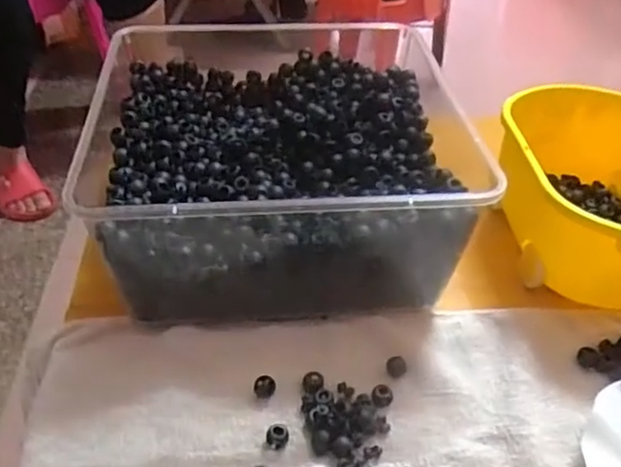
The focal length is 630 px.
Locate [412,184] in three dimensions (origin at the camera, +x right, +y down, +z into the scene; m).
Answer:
(0.086, -0.042, 0.535)

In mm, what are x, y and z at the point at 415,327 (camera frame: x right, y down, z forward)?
(85, 76, 507)

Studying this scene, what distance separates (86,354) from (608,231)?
412mm

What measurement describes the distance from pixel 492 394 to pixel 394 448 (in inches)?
3.54

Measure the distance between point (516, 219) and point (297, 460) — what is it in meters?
0.298

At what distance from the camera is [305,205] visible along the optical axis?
418 mm

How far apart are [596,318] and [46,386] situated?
0.447 metres

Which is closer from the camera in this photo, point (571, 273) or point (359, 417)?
point (359, 417)

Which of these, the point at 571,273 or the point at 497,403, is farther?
the point at 571,273

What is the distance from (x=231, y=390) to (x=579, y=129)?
0.444m

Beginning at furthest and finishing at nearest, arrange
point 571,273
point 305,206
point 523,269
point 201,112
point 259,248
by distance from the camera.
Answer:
point 201,112 > point 523,269 > point 571,273 > point 259,248 > point 305,206

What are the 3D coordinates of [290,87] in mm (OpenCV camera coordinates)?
(-20, -147, 638)

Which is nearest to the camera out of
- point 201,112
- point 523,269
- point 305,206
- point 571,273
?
point 305,206

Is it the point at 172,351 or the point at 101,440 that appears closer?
the point at 101,440

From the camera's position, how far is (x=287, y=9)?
209.7cm

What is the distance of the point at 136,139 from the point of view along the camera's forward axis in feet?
1.805

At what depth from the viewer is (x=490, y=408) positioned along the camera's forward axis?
0.465m

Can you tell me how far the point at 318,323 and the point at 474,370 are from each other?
0.129m

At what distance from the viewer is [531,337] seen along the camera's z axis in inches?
20.35

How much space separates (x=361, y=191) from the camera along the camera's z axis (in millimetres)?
533

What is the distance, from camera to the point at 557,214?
505mm

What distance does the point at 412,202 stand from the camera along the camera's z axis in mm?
424

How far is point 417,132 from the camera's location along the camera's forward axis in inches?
22.24
